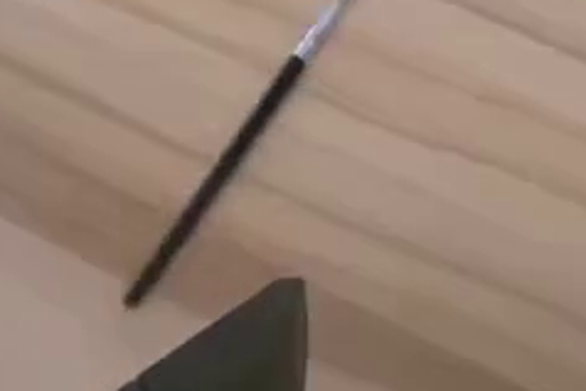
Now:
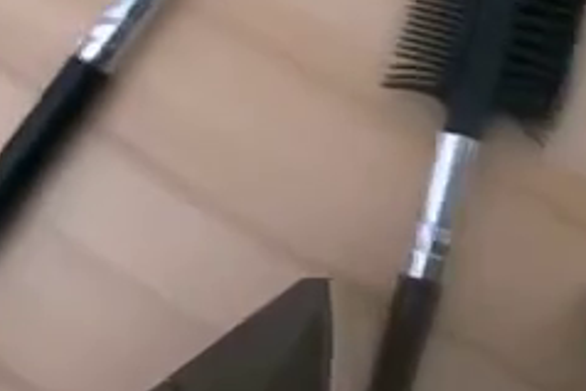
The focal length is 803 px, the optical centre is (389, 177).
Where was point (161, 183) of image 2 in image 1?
[322, 115]
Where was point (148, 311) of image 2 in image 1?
[321, 163]
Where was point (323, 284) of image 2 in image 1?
on the gripper
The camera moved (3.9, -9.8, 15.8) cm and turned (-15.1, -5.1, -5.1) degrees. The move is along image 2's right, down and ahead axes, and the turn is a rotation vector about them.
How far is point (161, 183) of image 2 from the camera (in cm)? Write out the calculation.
Match in image 1: (322, 115)
Lens distortion: small
With the camera's turn undone = (322, 115) rotated by (15.1, 5.1, 5.1) degrees = (408, -110)
Disparity in y = -110 − 183 = -293 px
Pixels from centre = -110 − 177 = -287 px
Depth = (focal length × move down − pixels from centre × move ahead) / disparity = (803 × (-9.8) − (-287) × 15.8) / (-293) = (-7869.4 − (-4534.6)) / (-293) = -3334.8 / (-293) = 11.4 cm
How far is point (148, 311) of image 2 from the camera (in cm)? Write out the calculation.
Match in image 1: (321, 163)
Lens distortion: small
With the camera's turn undone = (321, 163) rotated by (15.1, 5.1, 5.1) degrees = (403, -57)
Disparity in y = -57 − 311 = -368 px
Pixels from centre = -57 − 177 = -234 px
Depth = (focal length × move down − pixels from centre × move ahead) / disparity = (803 × (-9.8) − (-234) × 15.8) / (-368) = (-7869.4 − (-3697.2)) / (-368) = -4172.2 / (-368) = 11.3 cm
